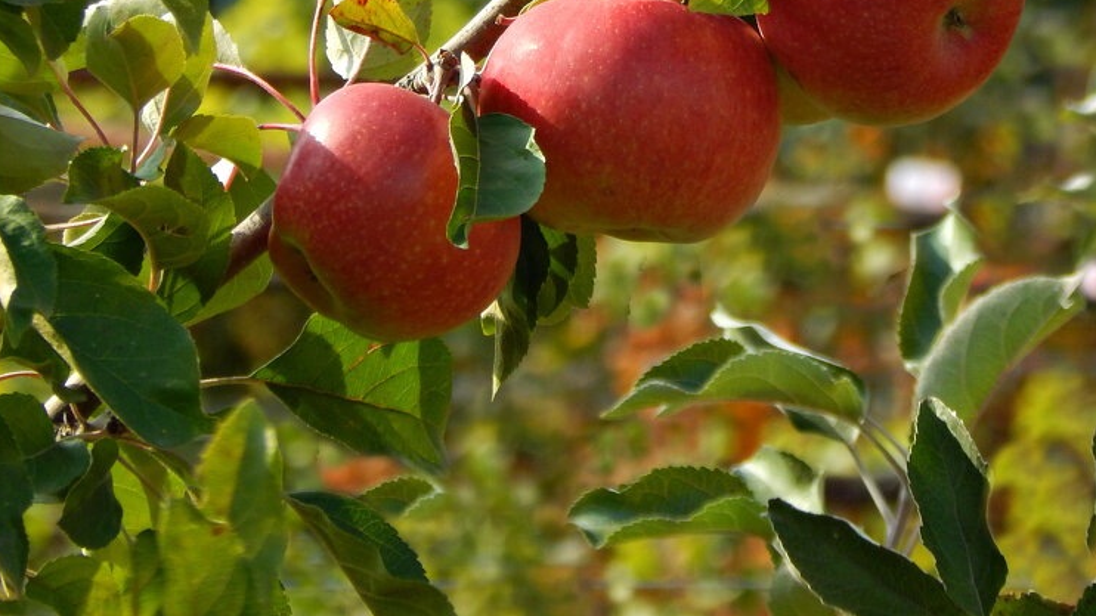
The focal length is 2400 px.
1. Can you tell how far the apple cluster near column 666, row 80 is from the camera? [millimetres]
About 631 millimeters
2. Work out which of point column 590, row 204 and point column 34, row 285 is closer to the camera.
Point column 34, row 285
3. distance from camera to the ripe red apple near column 638, row 113? [millimetres]
About 629 millimeters
4. What's the range from the camera to point column 728, row 70? [millimetres]
About 644 millimeters
5. Please tell me the depth of point column 333, row 219 as seen from the camera. [millimetres]
About 625 millimeters
6. What is the distance between the ripe red apple near column 638, row 113 and the apple cluster near column 666, row 80, measured point to point? [millimetres]
About 12 millimeters
